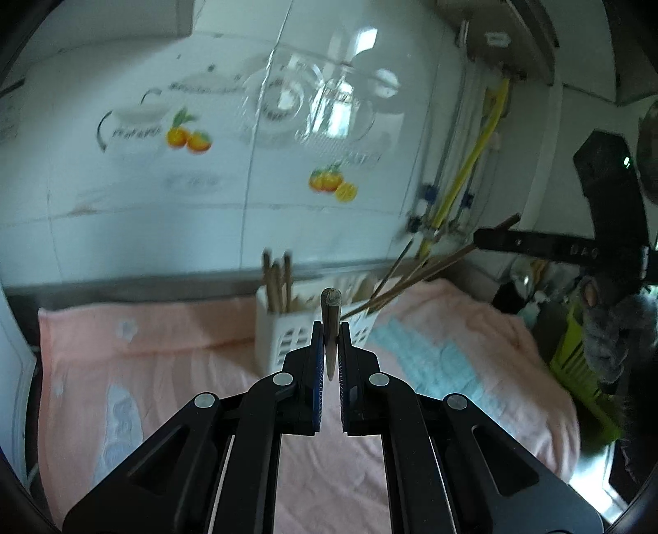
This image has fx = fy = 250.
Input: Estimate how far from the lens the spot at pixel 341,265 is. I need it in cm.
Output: It's about 51.1 cm away.
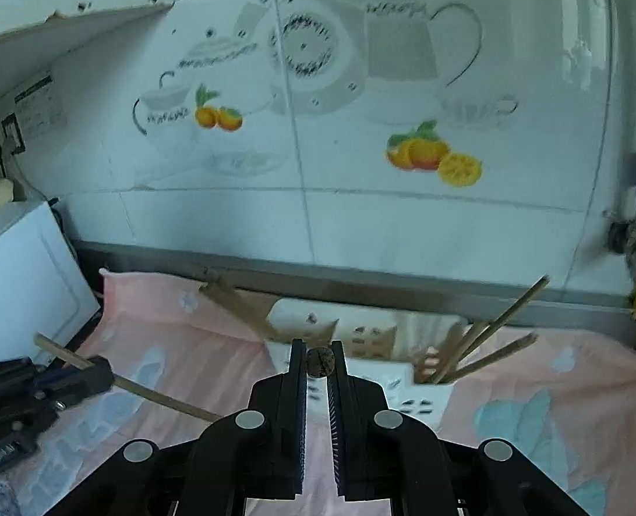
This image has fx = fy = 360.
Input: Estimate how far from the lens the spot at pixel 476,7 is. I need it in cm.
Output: It's about 24.0 cm away.
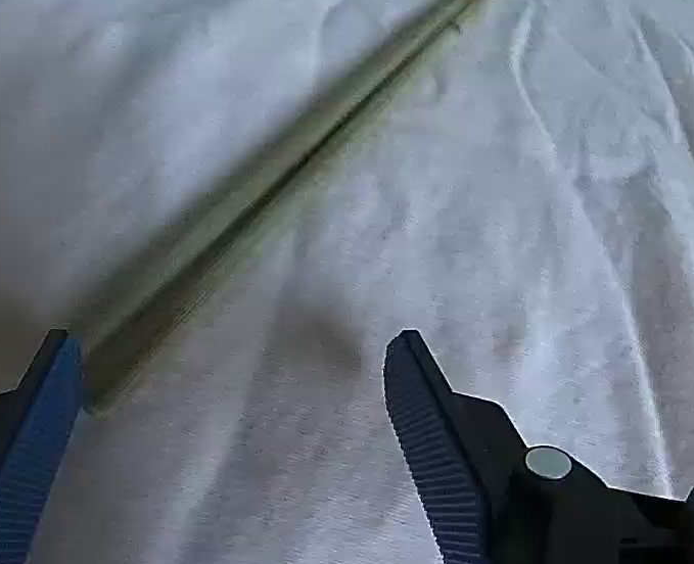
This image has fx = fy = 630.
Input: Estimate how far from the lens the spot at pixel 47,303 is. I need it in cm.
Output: It's about 13.6 cm away.
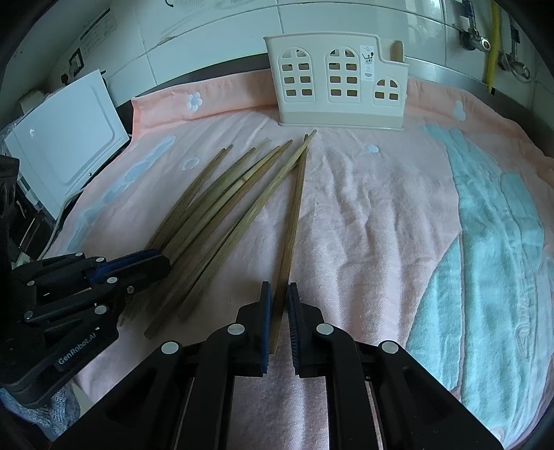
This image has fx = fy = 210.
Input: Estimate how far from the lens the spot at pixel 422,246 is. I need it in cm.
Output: It's about 13.0 cm away.
